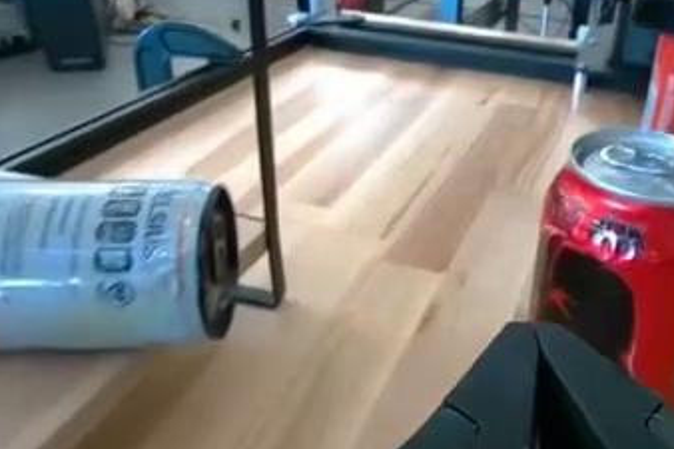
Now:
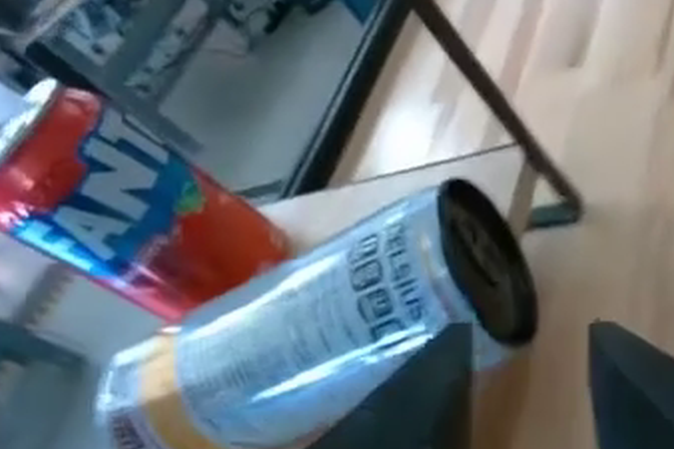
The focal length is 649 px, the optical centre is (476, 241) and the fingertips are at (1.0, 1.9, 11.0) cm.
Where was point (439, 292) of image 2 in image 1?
[179, 249]
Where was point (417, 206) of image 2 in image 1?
[189, 187]
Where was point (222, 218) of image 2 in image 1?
out of view
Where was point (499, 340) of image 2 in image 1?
[204, 314]
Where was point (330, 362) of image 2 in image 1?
[39, 255]
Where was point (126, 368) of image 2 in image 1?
out of view
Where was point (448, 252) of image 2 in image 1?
[201, 229]
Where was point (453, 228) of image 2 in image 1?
[207, 220]
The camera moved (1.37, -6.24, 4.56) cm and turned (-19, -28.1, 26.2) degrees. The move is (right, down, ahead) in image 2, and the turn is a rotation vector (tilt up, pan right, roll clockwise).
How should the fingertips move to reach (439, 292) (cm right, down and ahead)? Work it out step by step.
Match in image 1: (179, 249)
Lens distortion: small
With the camera's turn undone = (179, 249) rotated by (19, 28.1, -26.2) degrees = (488, 94)
Parallax in y = 94 - 292 = -198 px
Pixels from centre = 94 - 241 = -147 px
Depth = (focal length × move down - pixels from centre × move ahead) / parallax = (649 × (-6.24) - (-147) × 4.56) / (-198) = (-4049.76 - (-670.32)) / (-198) = -3379.44 / (-198) = 17.1 cm
Right of the camera = (x - centre x) × depth / focal length = (439 - 476) × 17.1 / 649 = -1.0 cm
Down from the camera = (y - centre y) × depth / focal length = (292 - 241) × 17.1 / 649 = 1.3 cm
Offset = (right, down, depth) - fingertips = (-1.0, 1.3, 17.1) - (1.0, 1.9, 11.0) = (-2.0, -0.6, 6.1) cm
Between the fingers? no
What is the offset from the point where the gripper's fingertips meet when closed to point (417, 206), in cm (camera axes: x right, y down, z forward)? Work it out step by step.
Match in image 1: (189, 187)
Lens distortion: small
With the camera's turn undone = (189, 187) rotated by (19, 28.1, -26.2) degrees = (467, 37)
Parallax in y = 37 - 206 = -169 px
Pixels from centre = 37 - 241 = -204 px
Depth = (focal length × move down - pixels from centre × move ahead) / parallax = (649 × (-6.24) - (-204) × 4.56) / (-169) = (-4049.76 - (-930.24)) / (-169) = -3119.52 / (-169) = 18.5 cm
Right of the camera = (x - centre x) × depth / focal length = (417 - 476) × 18.5 / 649 = -1.7 cm
Down from the camera = (y - centre y) × depth / focal length = (206 - 241) × 18.5 / 649 = -1.0 cm
Offset = (right, down, depth) - fingertips = (-1.7, -1.0, 18.5) - (1.0, 1.9, 11.0) = (-2.7, -2.9, 7.5) cm
Between the fingers? no
